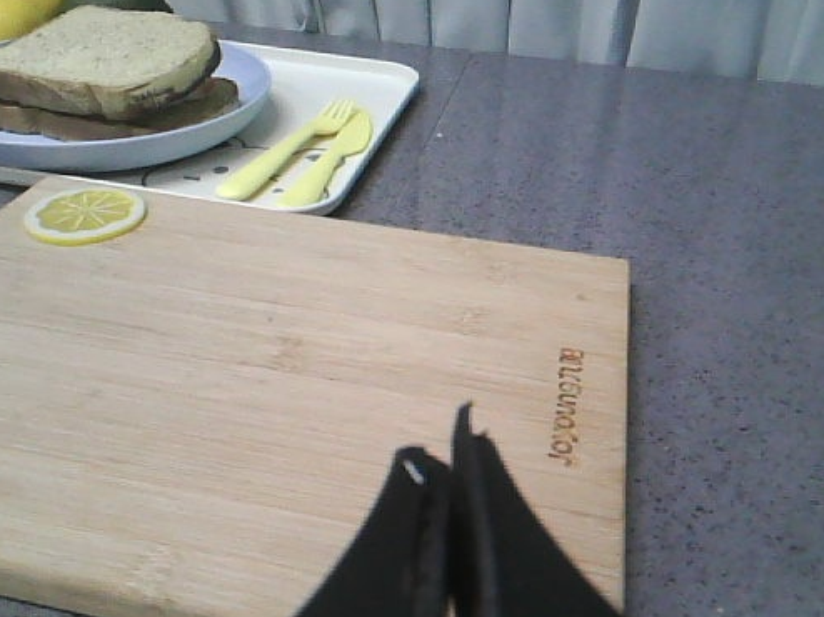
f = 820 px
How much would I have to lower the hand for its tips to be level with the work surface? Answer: 5.7 inches
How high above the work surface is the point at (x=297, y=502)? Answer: 0.6 inches
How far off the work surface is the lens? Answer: 9.3 inches
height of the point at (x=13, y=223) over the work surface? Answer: 0.6 inches
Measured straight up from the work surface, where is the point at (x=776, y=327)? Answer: 0.0 inches
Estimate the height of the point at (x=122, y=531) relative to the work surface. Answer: 0.6 inches
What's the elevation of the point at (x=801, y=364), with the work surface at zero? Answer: 0.0 inches
